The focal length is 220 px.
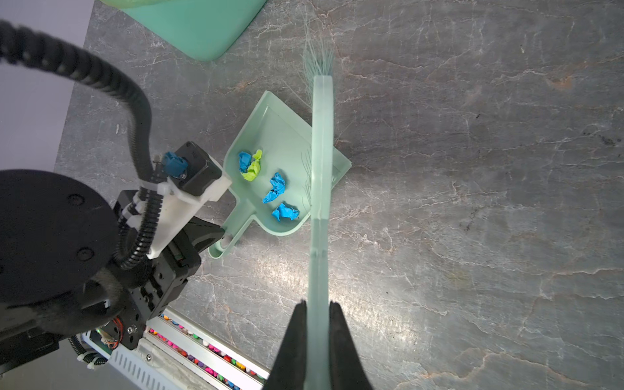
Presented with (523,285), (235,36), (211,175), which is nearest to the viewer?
(211,175)

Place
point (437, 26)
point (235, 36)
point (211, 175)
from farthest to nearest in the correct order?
point (235, 36) > point (437, 26) > point (211, 175)

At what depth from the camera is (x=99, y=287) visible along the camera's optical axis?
0.556 ft

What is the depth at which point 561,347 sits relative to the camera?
0.211 m

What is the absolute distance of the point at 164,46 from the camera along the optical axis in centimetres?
39.2

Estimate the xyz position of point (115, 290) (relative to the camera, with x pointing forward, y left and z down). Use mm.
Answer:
(176, 151, 68)

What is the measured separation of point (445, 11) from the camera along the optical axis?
0.826 feet

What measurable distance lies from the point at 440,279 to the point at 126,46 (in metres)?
0.634

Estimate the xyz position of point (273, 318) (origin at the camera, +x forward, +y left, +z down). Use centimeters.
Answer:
(30.5, 5.2, 15.5)

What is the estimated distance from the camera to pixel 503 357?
0.736ft

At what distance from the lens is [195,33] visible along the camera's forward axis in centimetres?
29.7

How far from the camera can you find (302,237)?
29.6 centimetres

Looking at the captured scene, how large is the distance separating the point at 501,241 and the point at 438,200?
70mm

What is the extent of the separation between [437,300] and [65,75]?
1.033ft

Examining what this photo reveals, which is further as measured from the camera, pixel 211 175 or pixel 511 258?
pixel 511 258

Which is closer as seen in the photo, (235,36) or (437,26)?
(437,26)

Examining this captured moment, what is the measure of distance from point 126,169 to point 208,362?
1.107 ft

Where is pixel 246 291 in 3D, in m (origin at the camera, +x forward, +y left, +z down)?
(0.319, 0.091, 0.126)

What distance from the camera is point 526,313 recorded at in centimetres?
22.0

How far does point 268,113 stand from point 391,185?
191 millimetres

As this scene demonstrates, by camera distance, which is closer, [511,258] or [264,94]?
[511,258]

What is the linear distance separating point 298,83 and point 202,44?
15.0cm

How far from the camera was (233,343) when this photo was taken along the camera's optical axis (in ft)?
1.059
